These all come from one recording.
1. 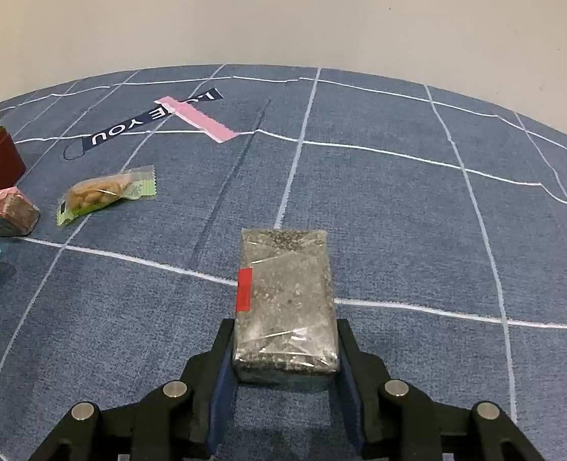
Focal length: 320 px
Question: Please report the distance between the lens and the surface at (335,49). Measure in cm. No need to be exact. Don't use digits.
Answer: Thirty-two centimetres

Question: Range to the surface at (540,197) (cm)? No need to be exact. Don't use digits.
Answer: Nineteen centimetres

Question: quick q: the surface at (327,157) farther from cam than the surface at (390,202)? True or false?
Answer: True

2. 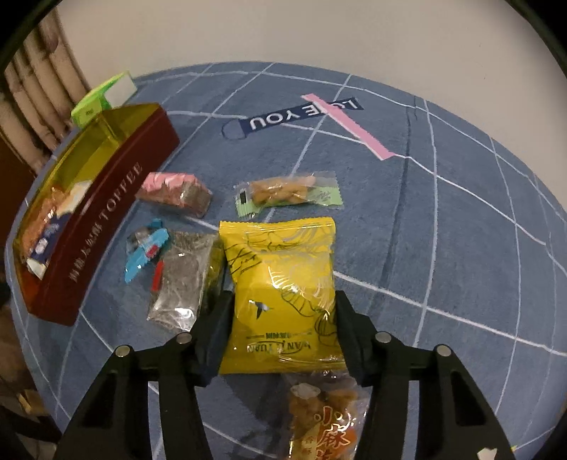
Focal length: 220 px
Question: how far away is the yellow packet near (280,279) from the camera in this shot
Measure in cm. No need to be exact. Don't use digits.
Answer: Eleven centimetres

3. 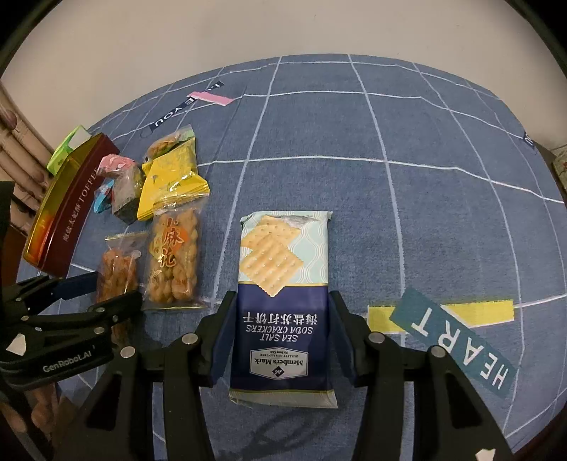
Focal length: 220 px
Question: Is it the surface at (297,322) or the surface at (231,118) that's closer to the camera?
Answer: The surface at (297,322)

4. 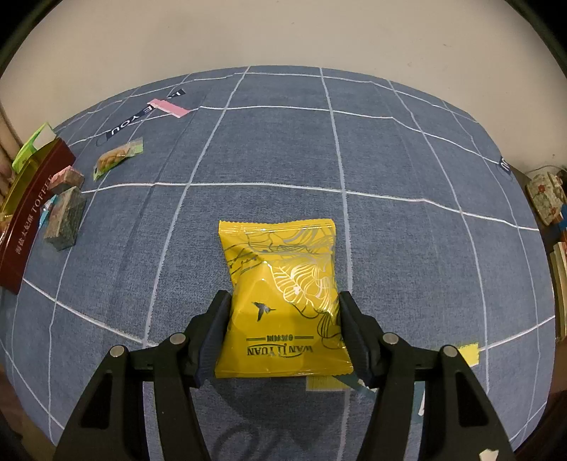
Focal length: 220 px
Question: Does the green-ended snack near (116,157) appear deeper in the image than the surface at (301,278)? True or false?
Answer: True

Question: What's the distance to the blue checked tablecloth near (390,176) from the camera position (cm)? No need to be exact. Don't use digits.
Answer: Seventeen centimetres

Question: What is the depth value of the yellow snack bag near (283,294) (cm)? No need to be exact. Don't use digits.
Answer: Ten centimetres

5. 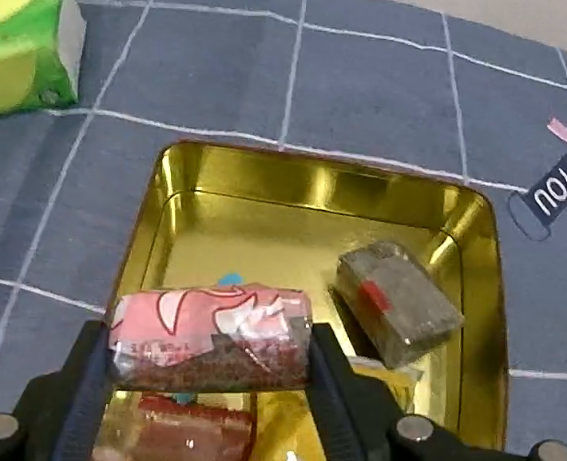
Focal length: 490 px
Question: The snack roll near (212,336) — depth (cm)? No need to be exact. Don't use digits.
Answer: Eleven centimetres

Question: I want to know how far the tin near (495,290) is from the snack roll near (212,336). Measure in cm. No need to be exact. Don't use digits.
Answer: Sixteen centimetres

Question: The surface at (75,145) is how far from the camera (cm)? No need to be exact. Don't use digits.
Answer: Twenty-eight centimetres

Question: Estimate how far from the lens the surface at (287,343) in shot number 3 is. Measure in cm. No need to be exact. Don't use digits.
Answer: Ten centimetres

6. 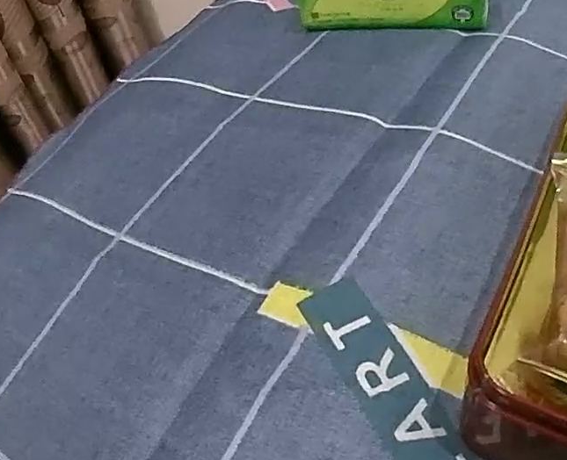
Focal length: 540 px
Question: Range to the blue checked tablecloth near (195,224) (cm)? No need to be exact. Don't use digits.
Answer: Twenty-seven centimetres

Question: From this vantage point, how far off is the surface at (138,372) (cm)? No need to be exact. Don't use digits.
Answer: Twenty-two centimetres

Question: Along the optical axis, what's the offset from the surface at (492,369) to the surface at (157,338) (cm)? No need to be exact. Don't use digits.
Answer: Nine centimetres

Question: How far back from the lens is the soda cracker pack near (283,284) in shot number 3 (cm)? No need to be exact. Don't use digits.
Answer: Eleven centimetres

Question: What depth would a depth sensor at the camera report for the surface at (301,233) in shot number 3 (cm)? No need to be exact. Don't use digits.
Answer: Thirteen centimetres

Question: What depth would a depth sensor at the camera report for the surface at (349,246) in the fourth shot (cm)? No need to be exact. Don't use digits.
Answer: Fourteen centimetres

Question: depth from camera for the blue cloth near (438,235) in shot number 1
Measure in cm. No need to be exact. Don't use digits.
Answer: Sixteen centimetres

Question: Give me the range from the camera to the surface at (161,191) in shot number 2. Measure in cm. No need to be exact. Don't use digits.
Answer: Thirteen centimetres

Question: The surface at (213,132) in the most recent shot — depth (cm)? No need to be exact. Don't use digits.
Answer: Thirty-three centimetres

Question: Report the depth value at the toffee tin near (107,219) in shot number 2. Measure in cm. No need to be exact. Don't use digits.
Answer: Fourteen centimetres

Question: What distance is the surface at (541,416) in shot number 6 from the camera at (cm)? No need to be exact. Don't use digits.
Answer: Thirteen centimetres

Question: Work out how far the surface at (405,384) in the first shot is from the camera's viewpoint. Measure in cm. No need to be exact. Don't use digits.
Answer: Seven centimetres

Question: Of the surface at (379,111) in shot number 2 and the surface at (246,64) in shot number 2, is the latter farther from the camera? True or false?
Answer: True

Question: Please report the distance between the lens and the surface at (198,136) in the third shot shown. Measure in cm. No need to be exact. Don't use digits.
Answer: Twenty-two centimetres

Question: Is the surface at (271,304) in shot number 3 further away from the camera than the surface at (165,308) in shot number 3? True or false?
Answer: False

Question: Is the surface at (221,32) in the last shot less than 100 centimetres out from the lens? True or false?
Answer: True

